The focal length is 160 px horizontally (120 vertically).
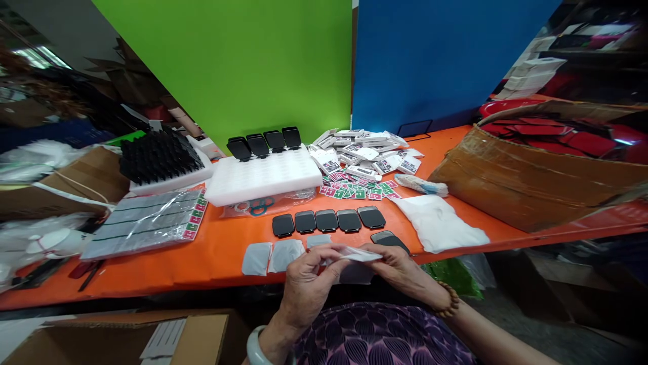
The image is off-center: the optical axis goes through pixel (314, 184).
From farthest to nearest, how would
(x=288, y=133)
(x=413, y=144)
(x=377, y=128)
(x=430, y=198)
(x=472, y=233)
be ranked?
1. (x=413, y=144)
2. (x=377, y=128)
3. (x=288, y=133)
4. (x=430, y=198)
5. (x=472, y=233)

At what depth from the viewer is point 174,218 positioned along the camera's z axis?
492 millimetres

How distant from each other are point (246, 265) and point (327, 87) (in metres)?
0.74

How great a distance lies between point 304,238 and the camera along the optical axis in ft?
1.38

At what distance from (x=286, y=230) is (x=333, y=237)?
0.13 m

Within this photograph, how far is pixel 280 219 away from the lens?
1.570ft

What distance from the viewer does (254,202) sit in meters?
0.55

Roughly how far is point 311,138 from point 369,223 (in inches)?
19.31

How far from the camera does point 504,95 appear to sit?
946 mm

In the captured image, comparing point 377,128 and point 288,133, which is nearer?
point 288,133

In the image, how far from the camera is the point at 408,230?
40.4cm

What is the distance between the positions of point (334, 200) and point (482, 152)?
1.214ft

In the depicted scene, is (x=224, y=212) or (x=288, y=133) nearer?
(x=224, y=212)

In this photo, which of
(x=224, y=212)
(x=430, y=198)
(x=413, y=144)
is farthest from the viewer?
(x=413, y=144)

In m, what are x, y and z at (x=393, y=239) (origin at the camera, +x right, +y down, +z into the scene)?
(0.190, 0.175, 0.386)

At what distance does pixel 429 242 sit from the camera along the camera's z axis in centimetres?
35.5

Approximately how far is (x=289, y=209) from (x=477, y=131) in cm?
51.5

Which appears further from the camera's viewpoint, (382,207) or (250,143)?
(250,143)

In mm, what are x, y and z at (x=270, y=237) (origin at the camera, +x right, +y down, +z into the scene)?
(-120, 191, 437)

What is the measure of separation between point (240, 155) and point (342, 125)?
0.43m

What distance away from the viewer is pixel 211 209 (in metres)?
0.55

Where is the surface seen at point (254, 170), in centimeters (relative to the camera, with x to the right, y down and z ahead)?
(-20.2, -6.2, 54.1)

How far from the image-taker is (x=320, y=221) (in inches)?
17.84
